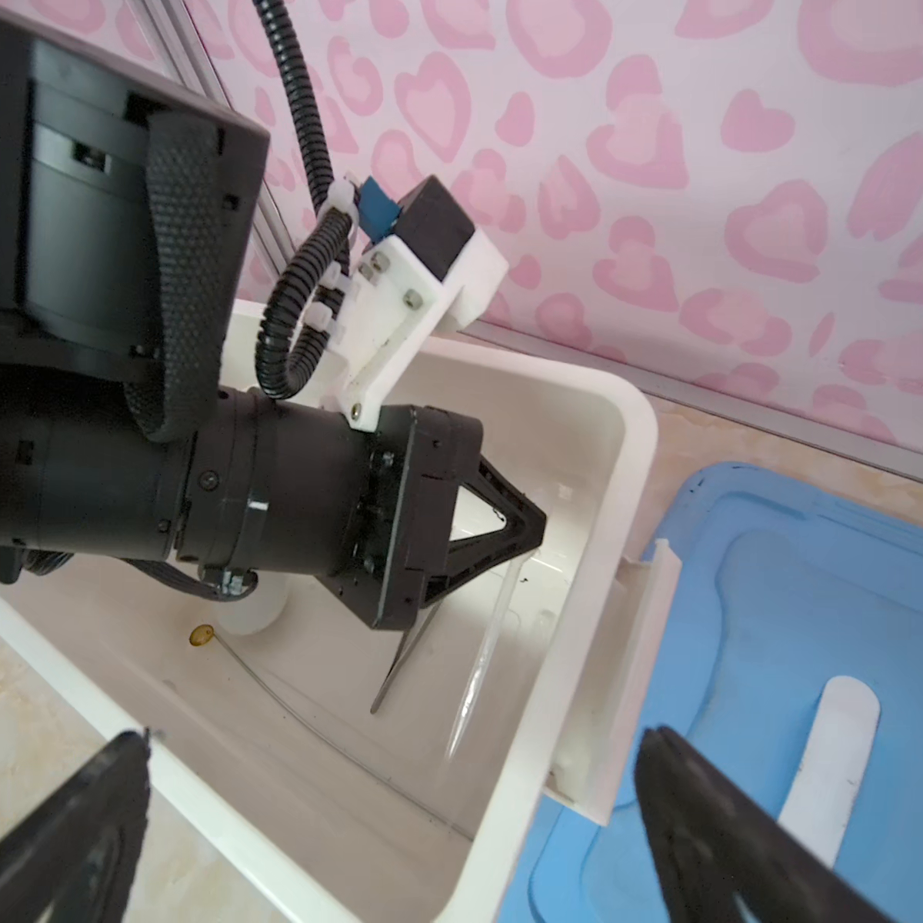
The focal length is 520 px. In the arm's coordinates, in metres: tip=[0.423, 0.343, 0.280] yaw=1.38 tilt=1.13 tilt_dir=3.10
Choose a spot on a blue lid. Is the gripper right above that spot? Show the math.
Blue lid: at (818, 591)
Where the gripper would land: (517, 836)
Gap right in the picture ≈ 0.197 m
Gap up in the picture ≈ 0.111 m
Picture right, in the arm's axes = (cos(yaw), sin(yaw)) = (cos(1.38), sin(1.38)) = (0.190, 0.982)
Picture up, in the arm's axes = (-sin(yaw), cos(yaw)) = (-0.982, 0.190)
Move = gap right × picture right + gap up × picture up = 0.197 × (0.190, 0.982) + 0.111 × (-0.982, 0.190) = (-0.072, 0.215) m
Goal = tip + move = (0.423, 0.343) + (-0.072, 0.215) = (0.351, 0.558) m
Distance to move = √((-0.072)² + 0.215²) = 0.227 m
Lined up (within 0.02 m)? 0.227 ≥ 0.02, so no
